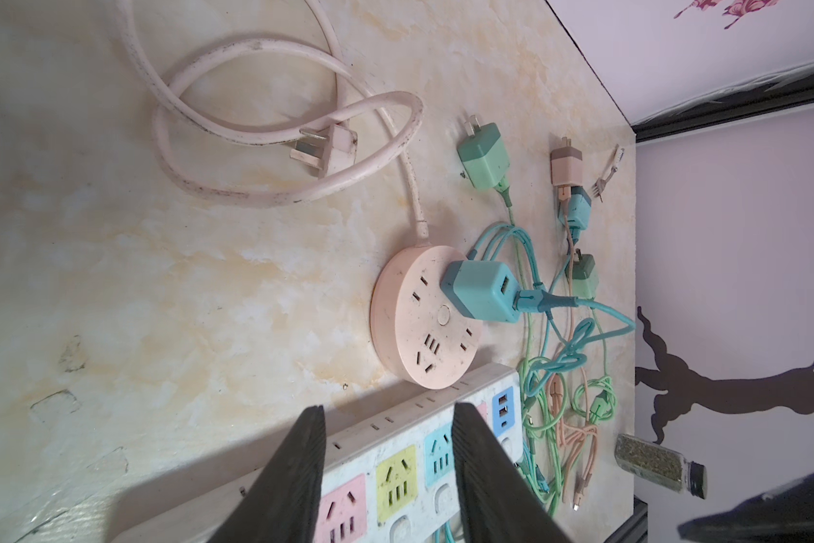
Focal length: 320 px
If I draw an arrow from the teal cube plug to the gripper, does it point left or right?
Left.
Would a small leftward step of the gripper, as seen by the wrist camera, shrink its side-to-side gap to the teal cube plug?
No.
